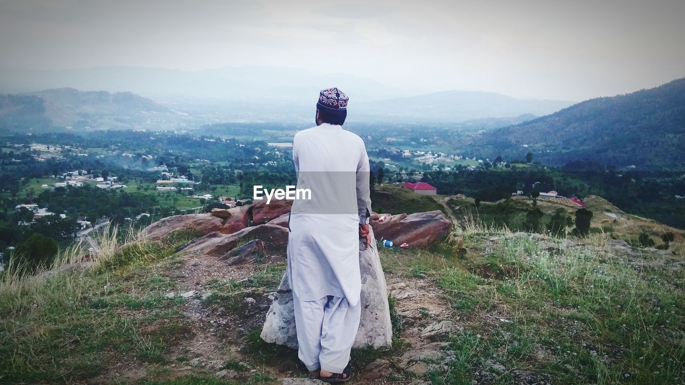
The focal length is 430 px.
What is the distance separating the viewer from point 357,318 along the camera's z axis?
3.93m

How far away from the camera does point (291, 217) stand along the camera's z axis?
12.5ft

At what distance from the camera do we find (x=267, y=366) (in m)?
3.95

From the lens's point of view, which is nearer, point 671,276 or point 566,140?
point 671,276

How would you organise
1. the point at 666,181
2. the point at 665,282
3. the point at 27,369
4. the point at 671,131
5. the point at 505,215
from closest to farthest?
the point at 27,369 → the point at 665,282 → the point at 505,215 → the point at 666,181 → the point at 671,131

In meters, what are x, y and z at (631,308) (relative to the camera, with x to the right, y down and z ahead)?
(3.57, 1.44, 5.30)

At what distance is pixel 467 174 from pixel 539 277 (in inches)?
1776

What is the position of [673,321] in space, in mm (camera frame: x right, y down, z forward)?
(3833, 1491, 4973)

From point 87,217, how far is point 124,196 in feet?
24.7

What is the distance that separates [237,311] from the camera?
4988mm

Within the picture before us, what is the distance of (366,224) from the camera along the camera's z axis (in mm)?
4230

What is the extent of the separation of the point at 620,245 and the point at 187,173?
48108 mm

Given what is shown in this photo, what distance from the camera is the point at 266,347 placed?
4.21 m

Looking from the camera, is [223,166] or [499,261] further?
[223,166]

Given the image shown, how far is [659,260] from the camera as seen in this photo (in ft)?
27.1

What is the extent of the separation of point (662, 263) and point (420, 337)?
6.17 m

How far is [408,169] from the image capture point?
58.3 meters

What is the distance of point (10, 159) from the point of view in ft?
140

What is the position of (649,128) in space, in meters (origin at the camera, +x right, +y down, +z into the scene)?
(41.40, -8.68, 57.81)

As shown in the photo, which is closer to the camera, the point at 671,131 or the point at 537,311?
the point at 537,311

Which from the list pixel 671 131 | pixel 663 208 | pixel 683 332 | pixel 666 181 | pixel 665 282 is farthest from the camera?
pixel 671 131

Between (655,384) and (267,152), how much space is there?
6897 centimetres

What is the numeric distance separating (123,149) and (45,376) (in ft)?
235
